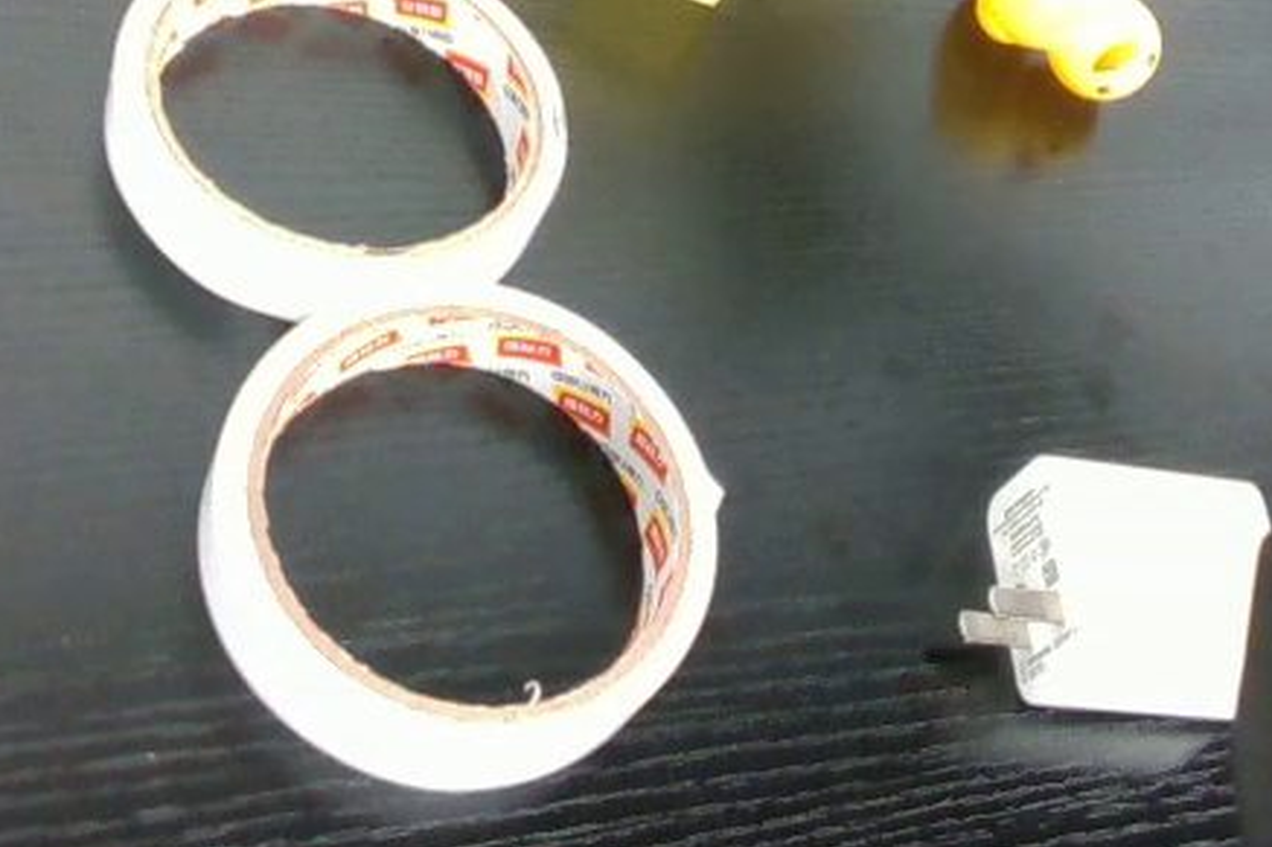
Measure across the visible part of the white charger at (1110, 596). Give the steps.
Physical span ≈ 5.2 cm
Edge pixels: (1096, 711), (1128, 465)
Span in the image = √((1128 - 1096)² + (711 - 465)²) = 248 px
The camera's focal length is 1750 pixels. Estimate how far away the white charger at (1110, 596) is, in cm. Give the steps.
Depth = focal length × physical span / span in the image = 1750 × 5.2 / 248 = 36.7 cm
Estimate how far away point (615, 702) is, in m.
0.321
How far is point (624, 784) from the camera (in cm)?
33.1
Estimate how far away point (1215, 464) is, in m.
0.436
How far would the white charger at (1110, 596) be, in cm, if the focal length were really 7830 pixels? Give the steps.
Depth = focal length × physical span / span in the image = 7830 × 5.2 / 248 = 164.2 cm
